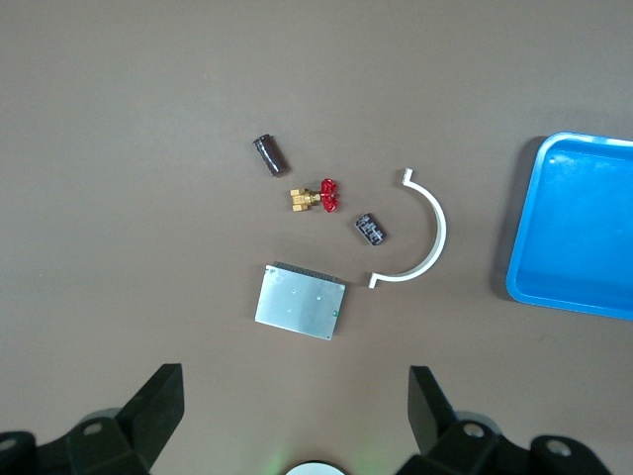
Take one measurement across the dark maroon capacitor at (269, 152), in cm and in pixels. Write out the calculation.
True size ≈ 6.6 cm
Edge pixels: (260, 136), (282, 174)
Size in the image = √((282 − 260)² + (174 − 136)²) = 44 px
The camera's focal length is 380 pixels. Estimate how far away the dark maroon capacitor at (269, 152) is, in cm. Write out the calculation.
Depth = focal length × true size / size in the image = 380 × 6.6 / 44 = 57.0 cm
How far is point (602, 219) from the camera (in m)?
0.597
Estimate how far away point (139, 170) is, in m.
0.633
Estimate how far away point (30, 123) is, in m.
0.631
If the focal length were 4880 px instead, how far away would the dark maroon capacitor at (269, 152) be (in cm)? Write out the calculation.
Depth = focal length × true size / size in the image = 4880 × 6.6 / 44 = 732.0 cm
